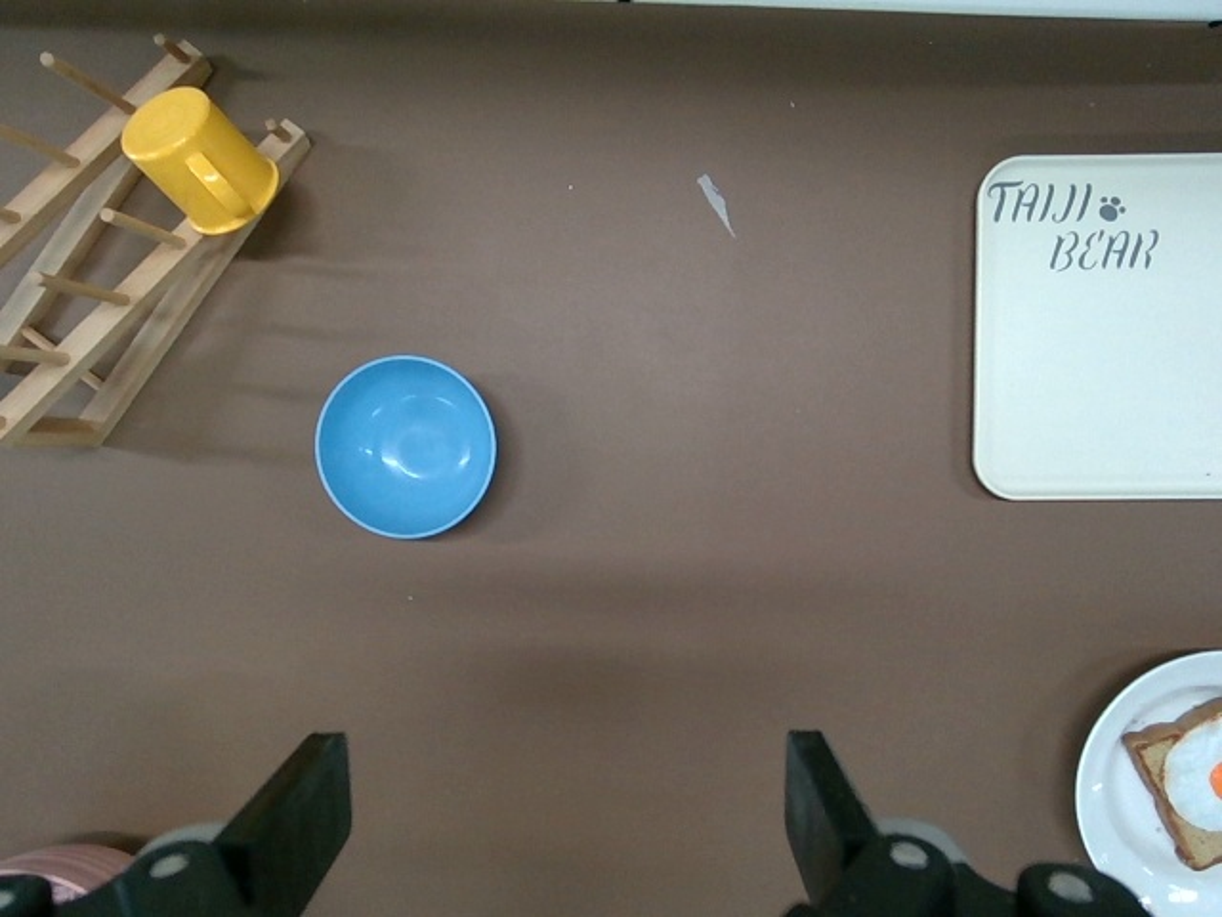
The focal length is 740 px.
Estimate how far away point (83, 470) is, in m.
0.60
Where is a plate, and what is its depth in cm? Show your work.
Location: (1096, 247)
Edges: (1097, 155), (1097, 497)
Apparent size = 497 - 155 = 342 px
True size ≈ 26.5 cm
Distance = focal length × true size / apparent size = 740 × 26.5 / 342 = 57.3 cm
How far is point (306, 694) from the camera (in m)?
0.60
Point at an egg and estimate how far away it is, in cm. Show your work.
Location: (1194, 763)
Edges: (1192, 728), (1192, 822)
Apparent size = 822 - 728 = 94 px
True size ≈ 7.3 cm
Distance = focal length × true size / apparent size = 740 × 7.3 / 94 = 57.5 cm
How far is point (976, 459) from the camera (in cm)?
57.8
